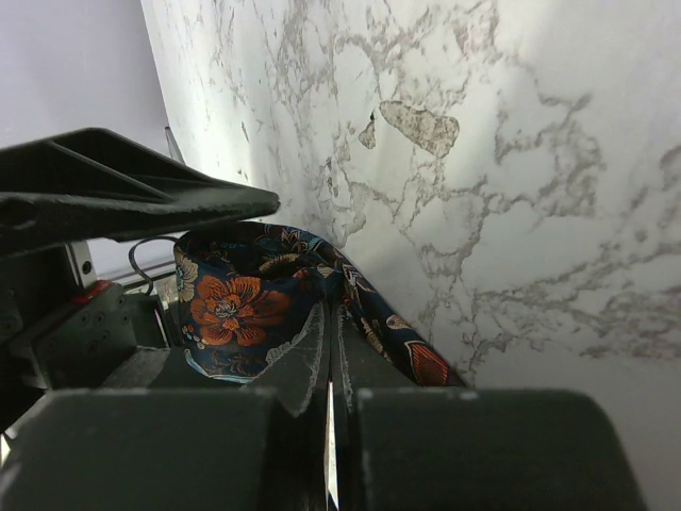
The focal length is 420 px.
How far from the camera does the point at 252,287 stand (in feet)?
0.45

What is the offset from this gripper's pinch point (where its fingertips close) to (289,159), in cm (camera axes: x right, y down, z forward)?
(-1.8, -6.0, 1.9)

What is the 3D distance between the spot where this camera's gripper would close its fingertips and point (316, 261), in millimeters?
20

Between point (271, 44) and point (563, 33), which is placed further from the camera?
point (271, 44)

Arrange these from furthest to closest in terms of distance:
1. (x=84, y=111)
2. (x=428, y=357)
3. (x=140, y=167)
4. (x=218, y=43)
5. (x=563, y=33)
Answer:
(x=84, y=111) → (x=218, y=43) → (x=140, y=167) → (x=428, y=357) → (x=563, y=33)

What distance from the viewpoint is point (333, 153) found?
0.13 meters

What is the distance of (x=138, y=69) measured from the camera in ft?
1.80

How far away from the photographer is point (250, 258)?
0.517 ft

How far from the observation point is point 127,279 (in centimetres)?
74.4

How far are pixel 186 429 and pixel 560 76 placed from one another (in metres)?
0.06

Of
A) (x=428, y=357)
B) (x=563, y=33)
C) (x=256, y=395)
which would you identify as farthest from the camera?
(x=428, y=357)

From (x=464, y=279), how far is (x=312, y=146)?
7.7cm

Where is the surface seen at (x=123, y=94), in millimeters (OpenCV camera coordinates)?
(-292, -221, 561)

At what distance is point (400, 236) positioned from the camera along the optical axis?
0.356ft

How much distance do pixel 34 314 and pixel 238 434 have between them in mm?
171

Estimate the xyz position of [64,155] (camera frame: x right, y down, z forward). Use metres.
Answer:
(-0.096, -0.035, 0.145)

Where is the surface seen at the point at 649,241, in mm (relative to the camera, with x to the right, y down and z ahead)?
(40, -2, 53)

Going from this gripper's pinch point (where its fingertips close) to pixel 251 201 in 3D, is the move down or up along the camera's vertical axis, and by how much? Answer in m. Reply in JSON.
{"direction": "up", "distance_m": 0.040}

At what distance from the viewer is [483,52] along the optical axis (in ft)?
0.22

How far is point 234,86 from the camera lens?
0.21 meters

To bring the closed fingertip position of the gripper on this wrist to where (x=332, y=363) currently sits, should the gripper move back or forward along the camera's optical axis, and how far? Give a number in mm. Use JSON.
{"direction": "back", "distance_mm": 55}

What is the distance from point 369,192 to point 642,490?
0.278 feet

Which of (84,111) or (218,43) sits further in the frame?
(84,111)

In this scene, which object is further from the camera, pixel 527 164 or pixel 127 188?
pixel 127 188

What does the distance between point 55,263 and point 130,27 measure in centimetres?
46.6

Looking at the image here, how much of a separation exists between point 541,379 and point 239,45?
0.18m

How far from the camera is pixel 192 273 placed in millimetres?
139
